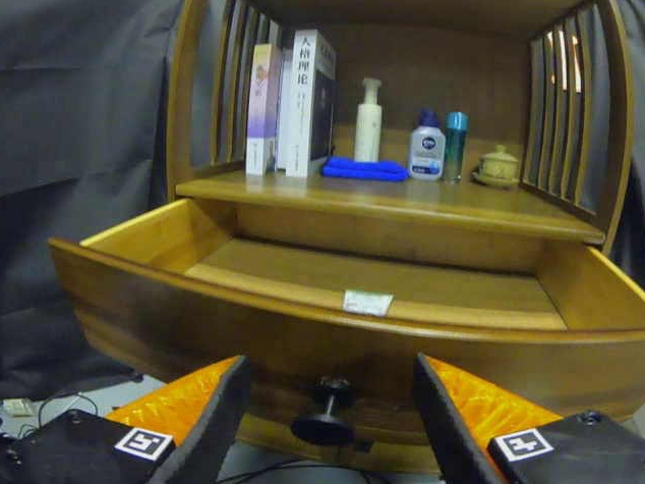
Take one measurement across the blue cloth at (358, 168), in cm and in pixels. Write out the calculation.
True size ≈ 13.0 cm
Edge pixels: (324, 166), (406, 172)
Size in pixels = √((406 - 324)² + (172 - 166)²) = 82 px
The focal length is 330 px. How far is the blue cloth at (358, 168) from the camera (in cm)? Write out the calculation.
Depth = focal length × true size / size in pixels = 330 × 13.0 / 82 = 52.3 cm
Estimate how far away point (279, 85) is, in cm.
47.1
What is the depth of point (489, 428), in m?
0.079
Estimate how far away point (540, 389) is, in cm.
14.1
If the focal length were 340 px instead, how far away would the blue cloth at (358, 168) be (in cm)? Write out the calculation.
Depth = focal length × true size / size in pixels = 340 × 13.0 / 82 = 53.9 cm
